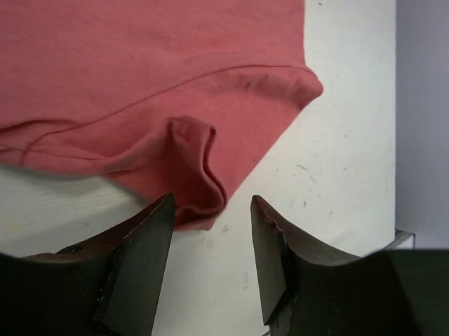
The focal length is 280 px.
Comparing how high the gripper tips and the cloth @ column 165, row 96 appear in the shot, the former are lower.
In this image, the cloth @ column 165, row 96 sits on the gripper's left.
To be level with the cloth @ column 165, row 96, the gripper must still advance 5.8 centimeters.
